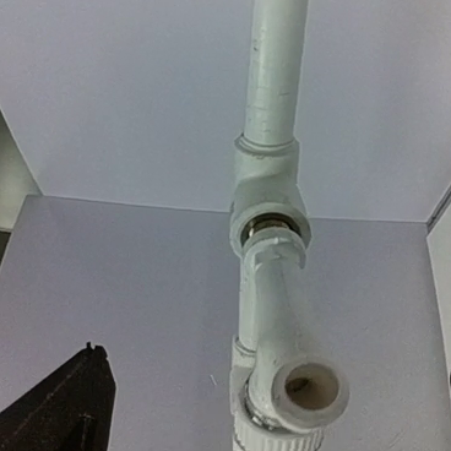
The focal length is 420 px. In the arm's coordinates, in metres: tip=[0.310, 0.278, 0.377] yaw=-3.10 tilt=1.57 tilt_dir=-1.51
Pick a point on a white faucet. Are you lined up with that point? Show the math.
White faucet: pixel (289, 362)
Going straight down, the gripper lands: right of the image
Error right in the image ≈ -0.015 m
Error up in the image ≈ 0.017 m
Image right, in the arm's axes = (cos(yaw), sin(yaw)) = (cos(-3.10), sin(-3.10)) = (-0.999, -0.042)
Image up, in the arm's axes = (-sin(yaw), cos(yaw)) = (0.042, -0.999)
Move = error right * image right + error up * image up = -0.015 * (-0.999, -0.042) + 0.017 * (0.042, -0.999) = (0.016, -0.016) m
Goal = tip + move = (0.310, 0.278) + (0.016, -0.016) = (0.326, 0.262) m
Distance to move = sqrt(0.016^2 + (-0.016)^2) = 0.023 m
Lined up (within 0.02 m)? 0.023 >= 0.02, so no
